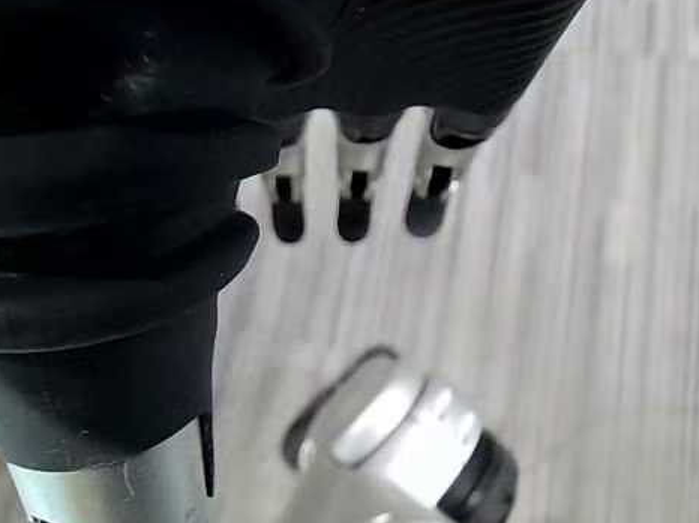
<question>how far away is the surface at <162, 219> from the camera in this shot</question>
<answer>5.9 centimeters</answer>
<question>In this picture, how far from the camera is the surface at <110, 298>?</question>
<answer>5.7 centimeters</answer>
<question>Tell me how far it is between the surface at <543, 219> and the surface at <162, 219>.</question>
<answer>64.0 centimeters</answer>
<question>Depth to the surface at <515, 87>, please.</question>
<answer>9.7 centimeters</answer>
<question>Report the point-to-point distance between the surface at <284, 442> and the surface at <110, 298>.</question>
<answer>52.4 centimeters</answer>
